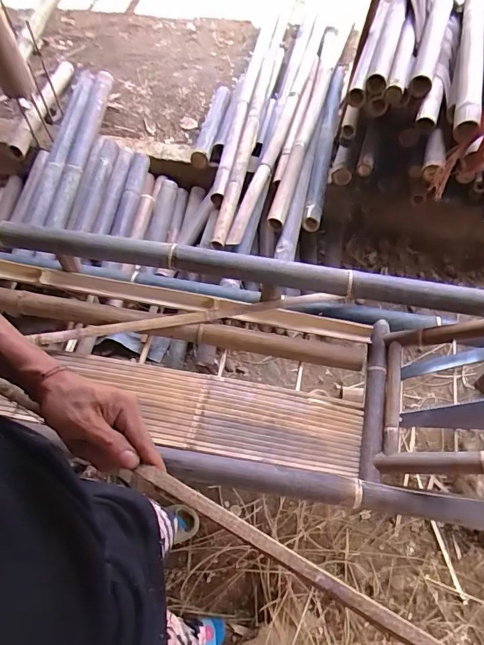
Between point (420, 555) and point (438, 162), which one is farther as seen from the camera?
point (438, 162)

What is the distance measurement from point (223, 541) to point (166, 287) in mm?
758

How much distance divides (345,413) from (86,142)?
131.3 cm

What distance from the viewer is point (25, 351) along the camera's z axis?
1.338 ft

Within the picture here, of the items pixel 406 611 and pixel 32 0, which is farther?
pixel 32 0

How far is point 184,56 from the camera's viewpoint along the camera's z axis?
2026 mm

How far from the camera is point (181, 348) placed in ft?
5.009

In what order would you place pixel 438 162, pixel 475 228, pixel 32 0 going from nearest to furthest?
1. pixel 438 162
2. pixel 475 228
3. pixel 32 0

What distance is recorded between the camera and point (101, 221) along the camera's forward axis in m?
1.610

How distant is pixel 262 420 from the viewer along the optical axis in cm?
111.4

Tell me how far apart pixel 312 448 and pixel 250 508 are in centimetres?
34.9

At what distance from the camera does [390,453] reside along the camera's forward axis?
1043mm

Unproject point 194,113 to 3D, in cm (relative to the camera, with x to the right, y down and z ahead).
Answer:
(-18.4, -79.9, 187.7)

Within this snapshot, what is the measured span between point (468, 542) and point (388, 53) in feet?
4.608

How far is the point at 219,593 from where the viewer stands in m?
1.153

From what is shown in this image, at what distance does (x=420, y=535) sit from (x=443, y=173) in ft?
3.450

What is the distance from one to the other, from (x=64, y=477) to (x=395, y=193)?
59.61 inches

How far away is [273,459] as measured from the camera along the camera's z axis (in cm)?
105.6

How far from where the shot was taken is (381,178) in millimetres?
1609

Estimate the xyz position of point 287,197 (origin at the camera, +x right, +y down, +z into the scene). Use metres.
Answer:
(0.154, -0.399, 1.544)

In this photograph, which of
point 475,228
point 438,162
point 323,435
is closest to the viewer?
point 323,435

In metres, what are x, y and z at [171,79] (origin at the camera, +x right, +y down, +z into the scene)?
(-0.284, -0.963, 1.964)

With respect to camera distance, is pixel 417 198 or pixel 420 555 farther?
pixel 417 198
